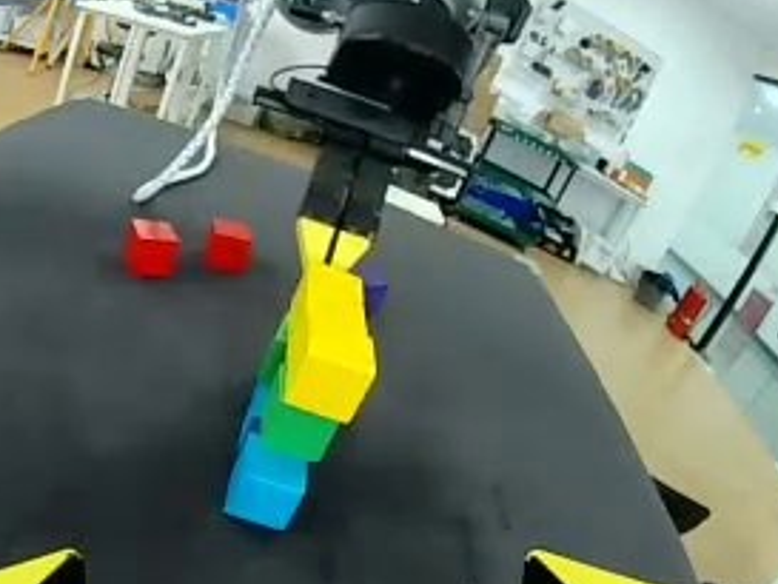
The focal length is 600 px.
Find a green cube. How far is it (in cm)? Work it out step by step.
Pixel: (297, 434)
Edges: (268, 398), (321, 453)
Span in the image = √((321 - 268)² + (453 - 398)²) = 76 px
Physical span ≈ 3.6 cm
Depth = focal length · physical span / span in the image = 600 · 3.6 / 76 = 28.4 cm
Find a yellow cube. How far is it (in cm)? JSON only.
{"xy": [329, 334], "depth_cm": 26.1}
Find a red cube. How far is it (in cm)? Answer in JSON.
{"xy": [152, 243], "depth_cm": 40.6}
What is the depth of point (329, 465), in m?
0.330
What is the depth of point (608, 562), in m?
0.346
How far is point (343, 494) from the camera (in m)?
0.316
